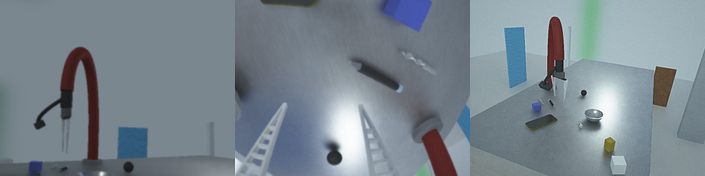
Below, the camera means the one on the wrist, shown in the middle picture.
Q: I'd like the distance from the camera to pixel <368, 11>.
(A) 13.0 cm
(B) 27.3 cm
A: A
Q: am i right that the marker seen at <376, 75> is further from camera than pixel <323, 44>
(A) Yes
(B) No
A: A
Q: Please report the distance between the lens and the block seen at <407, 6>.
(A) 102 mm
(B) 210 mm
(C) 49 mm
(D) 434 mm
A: A
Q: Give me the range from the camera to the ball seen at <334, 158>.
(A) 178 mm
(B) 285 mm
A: B
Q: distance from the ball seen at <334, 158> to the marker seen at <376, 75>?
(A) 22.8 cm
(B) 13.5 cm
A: A
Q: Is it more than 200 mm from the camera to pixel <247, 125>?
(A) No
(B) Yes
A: B
